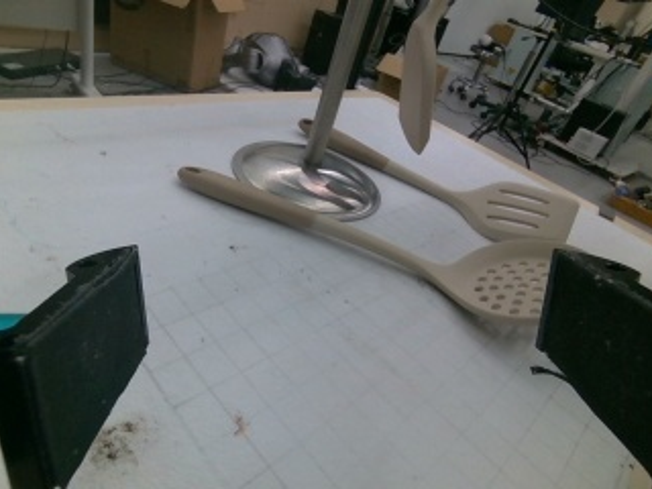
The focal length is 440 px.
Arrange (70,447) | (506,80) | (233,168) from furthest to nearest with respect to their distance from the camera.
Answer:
(506,80)
(233,168)
(70,447)

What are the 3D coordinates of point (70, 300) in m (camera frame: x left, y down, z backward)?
(0.038, 0.008, -0.064)

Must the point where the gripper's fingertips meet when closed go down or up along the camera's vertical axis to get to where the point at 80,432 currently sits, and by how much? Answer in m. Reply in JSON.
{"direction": "down", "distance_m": 0.021}

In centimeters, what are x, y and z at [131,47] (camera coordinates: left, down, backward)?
(101.8, -102.7, -223.6)

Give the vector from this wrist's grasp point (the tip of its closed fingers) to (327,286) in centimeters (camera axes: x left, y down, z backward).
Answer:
(0.2, 2.2, -19.9)

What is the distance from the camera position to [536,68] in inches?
129.95

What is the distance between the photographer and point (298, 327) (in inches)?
10.70

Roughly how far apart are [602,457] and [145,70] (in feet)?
8.312

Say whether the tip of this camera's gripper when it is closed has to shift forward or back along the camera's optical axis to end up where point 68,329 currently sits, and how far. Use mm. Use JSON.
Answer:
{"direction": "back", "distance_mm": 52}

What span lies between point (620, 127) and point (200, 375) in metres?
3.817

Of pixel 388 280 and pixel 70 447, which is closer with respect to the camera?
pixel 70 447

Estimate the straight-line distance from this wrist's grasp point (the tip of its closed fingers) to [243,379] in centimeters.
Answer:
13.9

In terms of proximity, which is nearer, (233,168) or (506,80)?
(233,168)

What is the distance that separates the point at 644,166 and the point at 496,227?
3.988 meters

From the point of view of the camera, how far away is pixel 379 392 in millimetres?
251

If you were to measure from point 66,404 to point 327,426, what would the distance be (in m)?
0.179

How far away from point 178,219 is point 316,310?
12.6 cm

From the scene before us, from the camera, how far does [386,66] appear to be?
9.063 ft

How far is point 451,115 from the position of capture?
10.992 feet

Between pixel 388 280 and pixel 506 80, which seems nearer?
pixel 388 280

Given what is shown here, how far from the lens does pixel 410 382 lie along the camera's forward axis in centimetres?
26.3

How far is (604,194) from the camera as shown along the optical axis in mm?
2966

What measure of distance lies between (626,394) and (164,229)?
288 millimetres

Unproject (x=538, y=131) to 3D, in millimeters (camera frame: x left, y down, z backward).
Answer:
(-1586, -848, -3409)

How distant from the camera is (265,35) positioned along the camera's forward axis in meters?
2.589

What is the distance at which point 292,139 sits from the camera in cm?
51.0

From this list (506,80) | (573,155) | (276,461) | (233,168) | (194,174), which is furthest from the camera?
(506,80)
